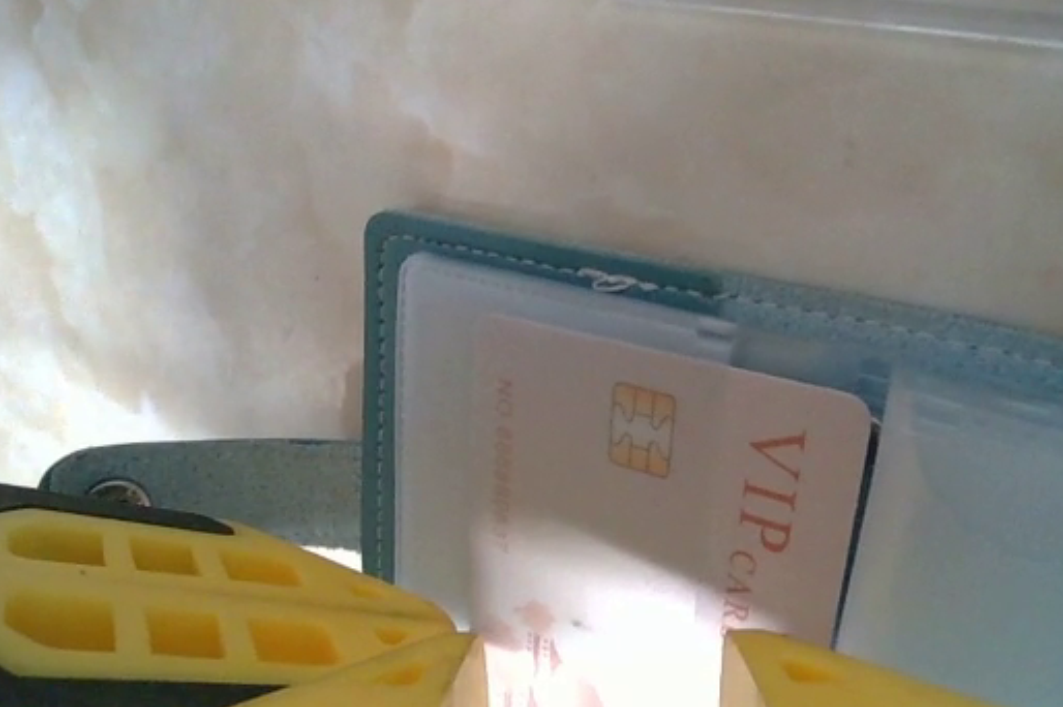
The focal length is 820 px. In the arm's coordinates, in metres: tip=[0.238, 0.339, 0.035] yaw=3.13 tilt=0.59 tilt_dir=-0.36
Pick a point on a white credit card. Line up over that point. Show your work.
White credit card: at (666, 497)
Spot straight below the gripper: (665, 609)
Error right in the picture ≈ 0.000 m
Error up in the picture ≈ 0.016 m
Picture right, in the arm's axes = (cos(yaw), sin(yaw)) = (cos(3.13), sin(3.13)) = (-1.000, 0.012)
Picture up, in the arm's axes = (-sin(yaw), cos(yaw)) = (-0.012, -1.000)
Move = error right × picture right + error up × picture up = 0.000 × (-1.000, 0.012) + 0.016 × (-0.012, -1.000) = (0.000, -0.016) m
Goal = tip + move = (0.238, 0.339) + (0.000, -0.016) = (0.238, 0.323) m
Length of the move = √(0.000² + (-0.016)²) = 0.016 m
Already lined up (within 0.02 m)? 0.016 < 0.02, so yes
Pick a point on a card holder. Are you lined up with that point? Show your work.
Card holder: at (1057, 544)
Spot straight below the gripper: (665, 609)
Error right in the picture ≈ 0.043 m
Error up in the picture ≈ 0.017 m
Picture right, in the arm's axes = (cos(yaw), sin(yaw)) = (cos(3.13), sin(3.13)) = (-1.000, 0.012)
Picture up, in the arm's axes = (-sin(yaw), cos(yaw)) = (-0.012, -1.000)
Move = error right × picture right + error up × picture up = 0.043 × (-1.000, 0.012) + 0.017 × (-0.012, -1.000) = (-0.043, -0.016) m
Goal = tip + move = (0.238, 0.339) + (-0.043, -0.016) = (0.195, 0.323) m
Length of the move = √((-0.043)² + (-0.016)²) = 0.046 m
Lined up (within 0.02 m)? 0.046 ≥ 0.02, so no
